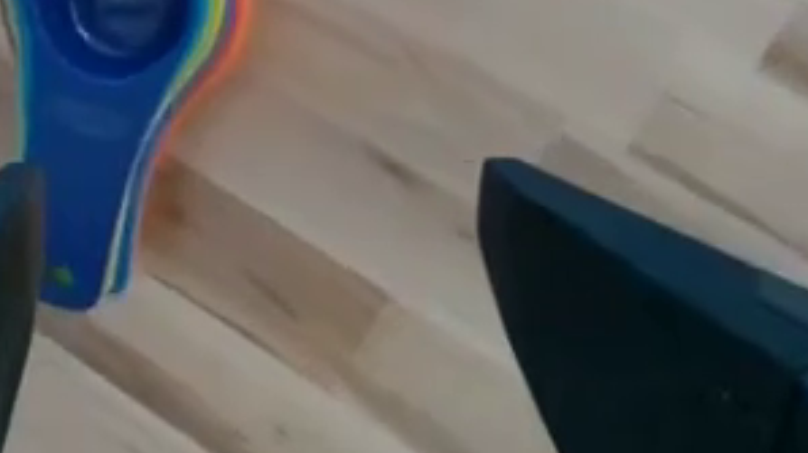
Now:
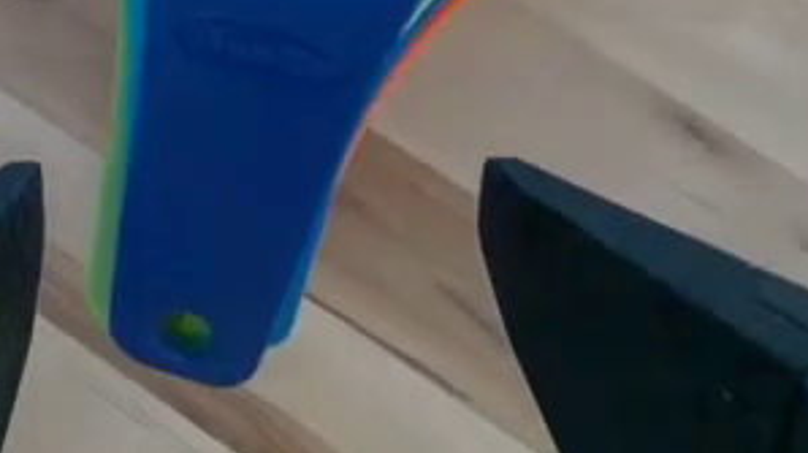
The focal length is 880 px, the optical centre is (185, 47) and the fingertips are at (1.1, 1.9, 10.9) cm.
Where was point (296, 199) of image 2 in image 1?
[109, 202]
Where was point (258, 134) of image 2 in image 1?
[89, 163]
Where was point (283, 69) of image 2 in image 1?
[99, 127]
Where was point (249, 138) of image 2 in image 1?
[84, 165]
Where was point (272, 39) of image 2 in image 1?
[93, 111]
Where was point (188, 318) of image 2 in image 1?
[60, 270]
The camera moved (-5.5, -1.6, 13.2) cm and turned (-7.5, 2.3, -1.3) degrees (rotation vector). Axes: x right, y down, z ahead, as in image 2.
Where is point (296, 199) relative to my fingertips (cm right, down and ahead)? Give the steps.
Same point in image 1: (109, 202)
Lens distortion: small
Corrected for the turn = (109, 202) rotated by (7.5, -2.3, 1.3) degrees = (72, 84)
Parallax in x = 72 - 296 = -224 px
Pixels from centre = 72 - 185 = -113 px
Depth = (focal length * move right - pixels from centre * move ahead) / parallax = (880 * (-5.5) - (-113) * 13.2) / (-224) = (-4840 - (-1491.6)) / (-224) = -3348.4 / (-224) = 14.9 cm
Right of the camera = (x - centre x) * depth / focal length = (296 - 185) * 14.9 / 880 = 1.9 cm
Down from the camera = (y - centre y) * depth / focal length = (199 - 47) * 14.9 / 880 = 2.6 cm
From the fingertips = (right, down, depth) - fingertips = (1.9, 2.6, 14.9) - (1.1, 1.9, 10.9) = (0.8, 0.7, 4.0) cm
Between the fingers? no
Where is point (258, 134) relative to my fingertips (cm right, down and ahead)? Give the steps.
Same point in image 1: (89, 163)
Lens distortion: small
Corrected for the turn = (89, 163) rotated by (7.5, -2.3, 1.3) degrees = (53, 45)
Parallax in x = 53 - 258 = -205 px
Pixels from centre = 53 - 185 = -132 px
Depth = (focal length * move right - pixels from centre * move ahead) / parallax = (880 * (-5.5) - (-132) * 13.2) / (-205) = (-4840 - (-1742.4)) / (-205) = -3097.6 / (-205) = 15.1 cm
Right of the camera = (x - centre x) * depth / focal length = (258 - 185) * 15.1 / 880 = 1.3 cm
Down from the camera = (y - centre y) * depth / focal length = (134 - 47) * 15.1 / 880 = 1.5 cm
From the fingertips = (right, down, depth) - fingertips = (1.3, 1.5, 15.1) - (1.1, 1.9, 10.9) = (0.2, -0.4, 4.2) cm
Between the fingers? no
